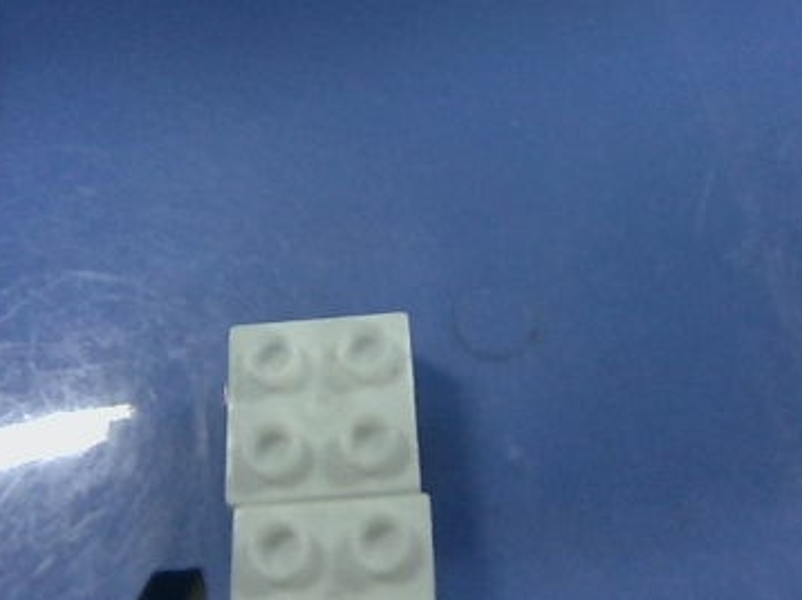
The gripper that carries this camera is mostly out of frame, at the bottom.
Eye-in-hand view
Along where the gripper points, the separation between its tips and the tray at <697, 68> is 86 millimetres.
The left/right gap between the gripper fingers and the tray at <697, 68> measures 46 millimetres to the right.
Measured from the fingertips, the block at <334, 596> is 29 millimetres away.
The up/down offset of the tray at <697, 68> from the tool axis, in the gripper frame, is 82 millimetres up.
